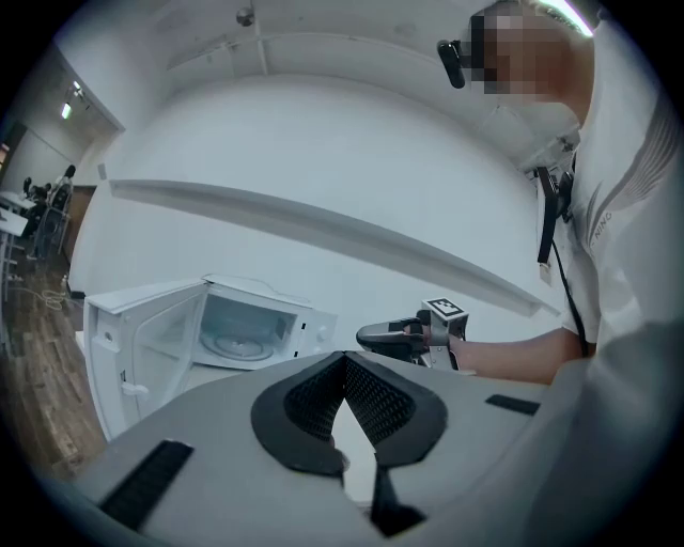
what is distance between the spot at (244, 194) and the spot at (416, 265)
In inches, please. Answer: 44.5 in
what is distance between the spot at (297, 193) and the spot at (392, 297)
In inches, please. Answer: 30.8 in
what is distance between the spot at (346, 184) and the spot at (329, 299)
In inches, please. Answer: 25.4 in
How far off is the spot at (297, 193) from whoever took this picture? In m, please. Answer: 0.782 m
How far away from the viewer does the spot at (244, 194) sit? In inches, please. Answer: 31.8 in
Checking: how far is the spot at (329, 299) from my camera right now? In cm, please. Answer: 88.0 cm
